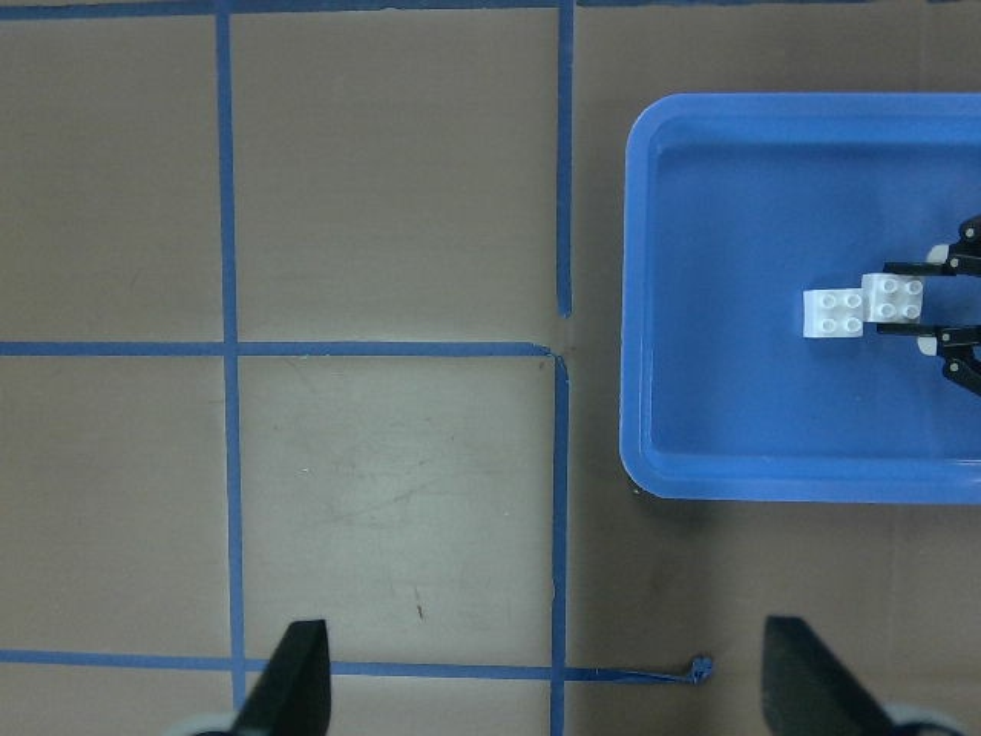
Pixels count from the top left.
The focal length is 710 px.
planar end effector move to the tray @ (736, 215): right by 153 mm; up by 127 mm
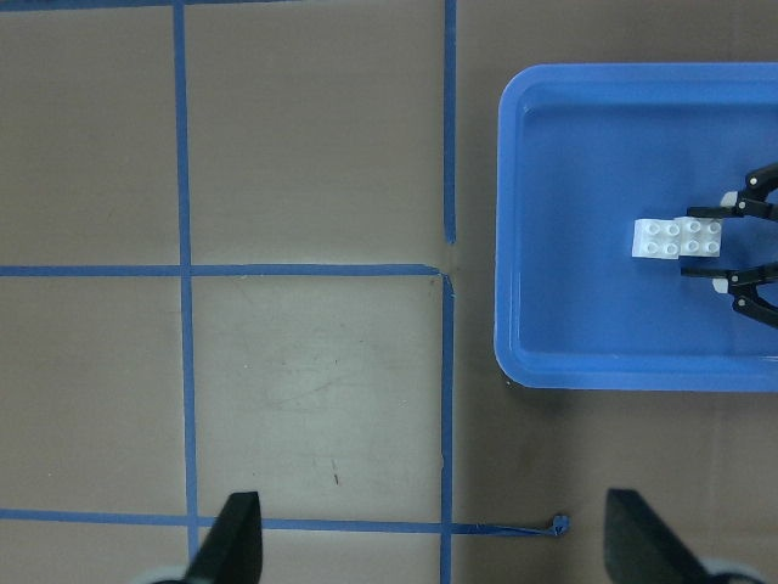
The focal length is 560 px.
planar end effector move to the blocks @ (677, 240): right by 224 mm; up by 67 mm
